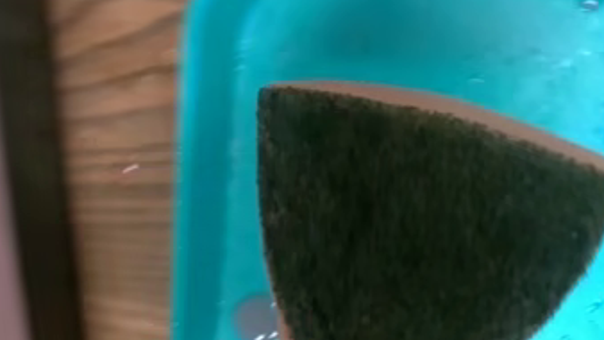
Which is at less depth: the spot at 113,138 or the sponge @ 415,249? the sponge @ 415,249
Check if the spot at 410,197 is closer to camera than the spot at 183,253. True or false? true
Does the camera see the spot at 322,56 from a shorter distance than the spot at 345,331? True or false? false
What depth would a depth sensor at the camera report for the spot at 84,22? 22.2 centimeters
Estimate the distance from the camera to the spot at 390,190. 9.1 centimeters
Give me the direct distance from the spot at 345,331 to the sponge @ 415,249. 1.7 centimeters
